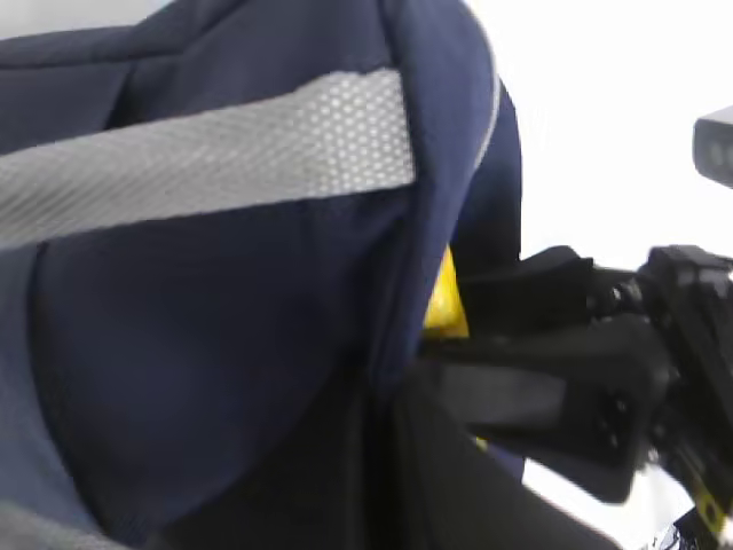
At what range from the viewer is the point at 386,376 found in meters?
0.102

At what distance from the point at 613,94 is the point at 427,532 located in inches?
20.80

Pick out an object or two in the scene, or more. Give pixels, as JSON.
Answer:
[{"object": "grey webbing handle", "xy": [207, 160]}]

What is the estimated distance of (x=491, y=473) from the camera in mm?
73

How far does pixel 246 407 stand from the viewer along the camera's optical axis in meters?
0.132

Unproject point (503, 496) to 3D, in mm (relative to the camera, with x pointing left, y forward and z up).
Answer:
(-16, 67, -28)

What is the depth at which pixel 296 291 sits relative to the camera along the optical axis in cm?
12.3

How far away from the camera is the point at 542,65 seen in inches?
18.23

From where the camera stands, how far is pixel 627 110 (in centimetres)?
52.0

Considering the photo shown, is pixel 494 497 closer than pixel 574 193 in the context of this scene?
Yes

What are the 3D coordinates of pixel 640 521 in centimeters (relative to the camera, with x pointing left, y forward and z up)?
(-26.3, 54.7, -25.6)

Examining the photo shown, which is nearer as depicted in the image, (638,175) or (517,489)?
(517,489)

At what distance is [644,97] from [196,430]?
534mm

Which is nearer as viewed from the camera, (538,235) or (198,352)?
(198,352)

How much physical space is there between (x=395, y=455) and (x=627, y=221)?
500 mm

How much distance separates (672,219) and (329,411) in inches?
22.17

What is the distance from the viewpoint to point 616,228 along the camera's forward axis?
51.2cm

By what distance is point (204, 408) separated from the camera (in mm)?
134
